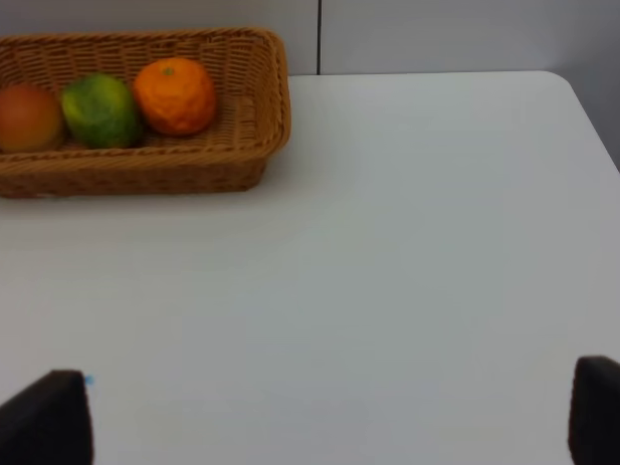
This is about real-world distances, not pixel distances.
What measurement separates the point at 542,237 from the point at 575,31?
257 mm

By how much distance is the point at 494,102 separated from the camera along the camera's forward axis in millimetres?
624

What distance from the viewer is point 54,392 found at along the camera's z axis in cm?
11.0

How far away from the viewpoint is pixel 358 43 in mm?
625

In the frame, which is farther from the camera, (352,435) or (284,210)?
(284,210)

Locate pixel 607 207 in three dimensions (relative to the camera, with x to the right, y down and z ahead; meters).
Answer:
(0.254, -0.021, 0.527)

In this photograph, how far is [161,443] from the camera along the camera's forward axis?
383 millimetres

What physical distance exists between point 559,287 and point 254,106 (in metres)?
0.325

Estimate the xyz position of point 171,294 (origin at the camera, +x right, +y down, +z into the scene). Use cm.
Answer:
(-10.4, 4.7, 45.9)

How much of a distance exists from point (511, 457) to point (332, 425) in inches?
4.41

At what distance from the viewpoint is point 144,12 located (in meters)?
0.586

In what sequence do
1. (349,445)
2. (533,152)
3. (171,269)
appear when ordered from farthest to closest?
(533,152)
(171,269)
(349,445)

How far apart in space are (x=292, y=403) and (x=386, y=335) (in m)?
0.084

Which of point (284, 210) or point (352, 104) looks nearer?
point (284, 210)

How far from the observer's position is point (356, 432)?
38.9 cm

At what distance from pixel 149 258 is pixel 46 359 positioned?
0.104m

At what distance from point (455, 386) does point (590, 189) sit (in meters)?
0.243

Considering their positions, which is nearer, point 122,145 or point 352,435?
point 352,435

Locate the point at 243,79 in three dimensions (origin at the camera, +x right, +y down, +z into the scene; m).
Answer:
(-0.066, -0.151, 0.610)

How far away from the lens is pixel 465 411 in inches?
15.72

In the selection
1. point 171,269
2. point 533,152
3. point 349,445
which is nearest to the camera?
point 349,445

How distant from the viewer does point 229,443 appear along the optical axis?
38.4 cm

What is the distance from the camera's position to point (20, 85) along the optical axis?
0.531m
